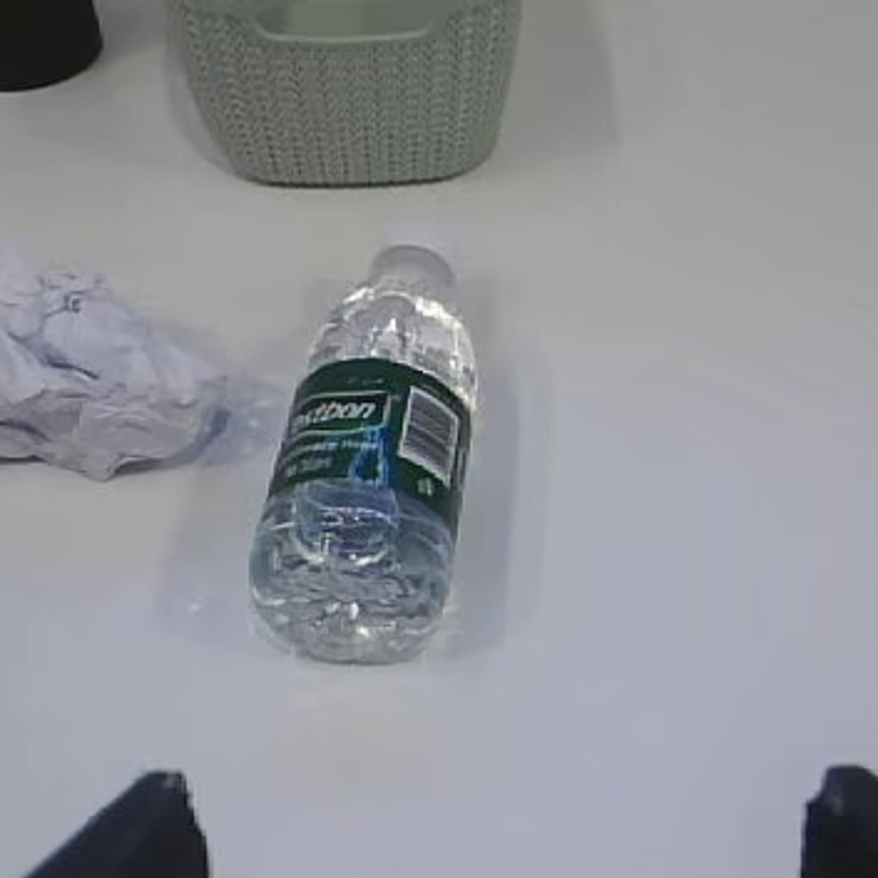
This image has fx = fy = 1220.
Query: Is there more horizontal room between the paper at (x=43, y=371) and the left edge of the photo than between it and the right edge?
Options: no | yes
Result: no
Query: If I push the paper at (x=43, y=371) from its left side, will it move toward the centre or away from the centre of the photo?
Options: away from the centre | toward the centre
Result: toward the centre
